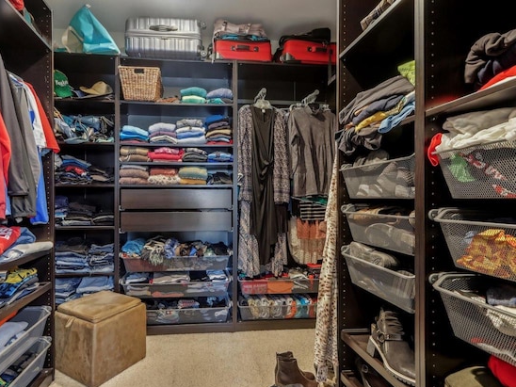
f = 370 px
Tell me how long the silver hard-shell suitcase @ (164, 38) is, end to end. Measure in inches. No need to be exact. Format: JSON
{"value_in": 23}
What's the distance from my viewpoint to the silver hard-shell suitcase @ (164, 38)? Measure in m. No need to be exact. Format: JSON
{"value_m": 2.75}
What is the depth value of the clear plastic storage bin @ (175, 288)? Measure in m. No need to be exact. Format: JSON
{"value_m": 2.86}
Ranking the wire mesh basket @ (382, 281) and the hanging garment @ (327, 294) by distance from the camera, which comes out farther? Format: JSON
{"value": "hanging garment"}
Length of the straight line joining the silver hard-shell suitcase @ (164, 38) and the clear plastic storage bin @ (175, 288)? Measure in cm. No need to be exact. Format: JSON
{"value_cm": 190}
